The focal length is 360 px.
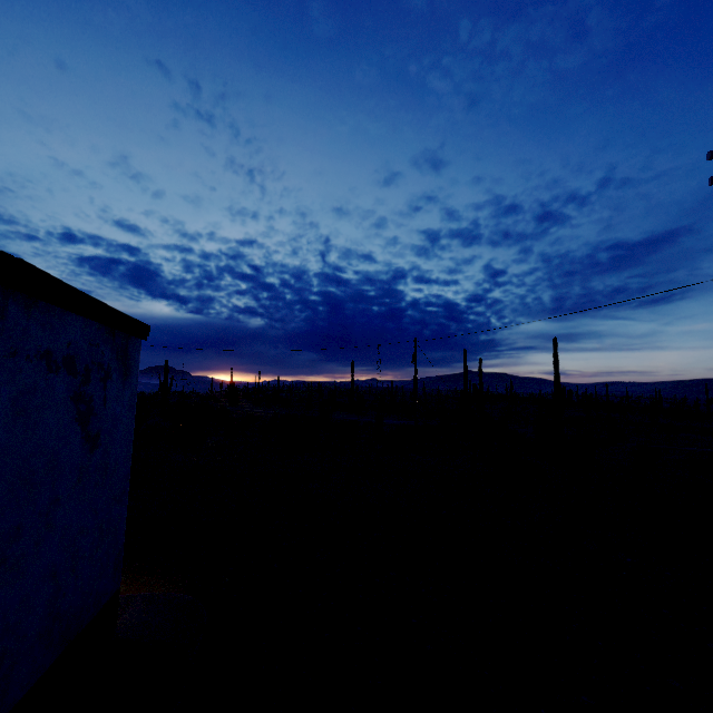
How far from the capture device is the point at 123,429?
18.4 feet

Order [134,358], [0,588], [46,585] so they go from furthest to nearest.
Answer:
[134,358] → [46,585] → [0,588]

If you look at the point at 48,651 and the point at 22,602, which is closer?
the point at 22,602

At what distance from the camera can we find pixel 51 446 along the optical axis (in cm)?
392

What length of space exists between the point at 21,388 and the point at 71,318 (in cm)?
107

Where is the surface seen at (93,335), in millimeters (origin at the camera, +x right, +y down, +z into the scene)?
(-3441, -269, 4656)

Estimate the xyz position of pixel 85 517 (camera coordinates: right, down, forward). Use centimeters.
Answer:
(-353, 209, 464)

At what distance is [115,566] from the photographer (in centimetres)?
553

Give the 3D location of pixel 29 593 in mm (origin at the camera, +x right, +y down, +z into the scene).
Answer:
(-3361, 2433, 3664)

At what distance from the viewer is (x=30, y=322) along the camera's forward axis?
3.53 metres

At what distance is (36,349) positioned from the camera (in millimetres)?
3625

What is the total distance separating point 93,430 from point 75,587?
193 cm

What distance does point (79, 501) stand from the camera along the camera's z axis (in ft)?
14.8

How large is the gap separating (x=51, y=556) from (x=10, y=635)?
0.73 meters

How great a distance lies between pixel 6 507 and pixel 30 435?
2.21ft

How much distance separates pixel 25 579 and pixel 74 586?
1075 millimetres

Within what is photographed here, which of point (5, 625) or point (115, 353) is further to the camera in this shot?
point (115, 353)

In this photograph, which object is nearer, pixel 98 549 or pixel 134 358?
pixel 98 549

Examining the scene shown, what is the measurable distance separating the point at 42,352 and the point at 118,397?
1.86 m

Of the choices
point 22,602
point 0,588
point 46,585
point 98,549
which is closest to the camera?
point 0,588

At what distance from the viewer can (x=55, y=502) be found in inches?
158

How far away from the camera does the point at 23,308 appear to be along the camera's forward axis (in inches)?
135

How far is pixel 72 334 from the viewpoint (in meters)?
4.23
